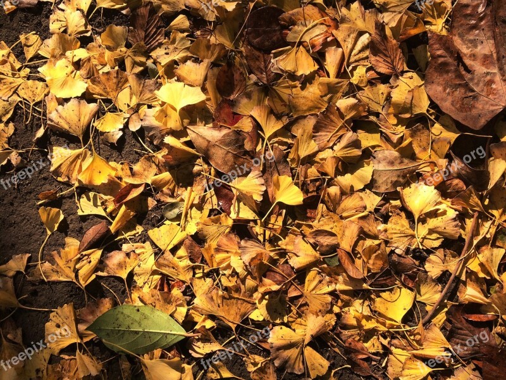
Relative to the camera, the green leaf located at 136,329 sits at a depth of 61.6 cm.
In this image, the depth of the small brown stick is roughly 60.2 cm.
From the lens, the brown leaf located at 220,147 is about 62.5 cm away.
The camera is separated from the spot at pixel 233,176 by 63.0 cm.
